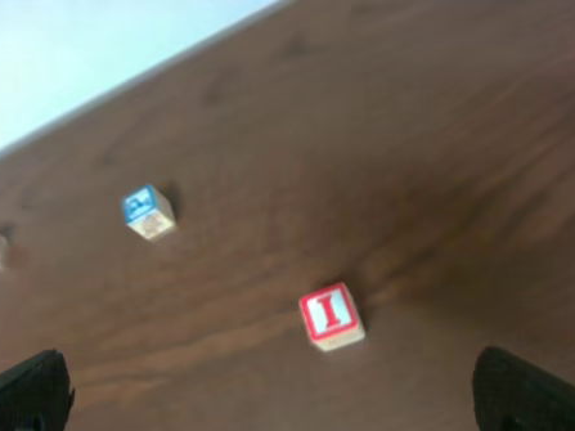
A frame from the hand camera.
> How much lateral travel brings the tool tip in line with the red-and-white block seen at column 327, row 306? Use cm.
3.7cm right
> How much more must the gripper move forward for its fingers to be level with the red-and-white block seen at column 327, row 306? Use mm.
about 140mm
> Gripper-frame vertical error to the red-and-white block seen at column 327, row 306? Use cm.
7.7cm down
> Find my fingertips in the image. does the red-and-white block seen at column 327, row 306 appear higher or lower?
higher
